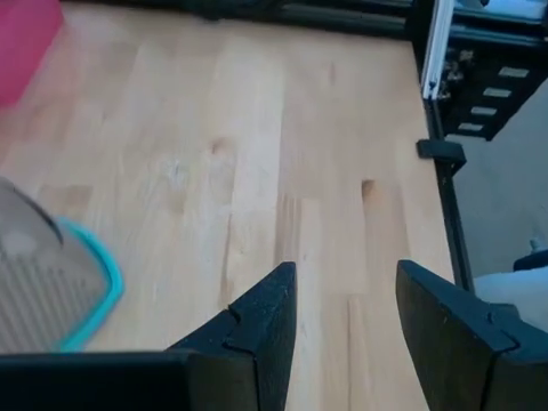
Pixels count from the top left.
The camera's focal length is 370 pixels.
The segment joining the surface at (377, 186) and the surface at (19, 59) has a length of 41.7 cm.
From the surface at (281, 238) to the surface at (2, 75) it is 33.4 cm.
In this image, the depth of the surface at (147, 204) is roughly 38.5 cm.
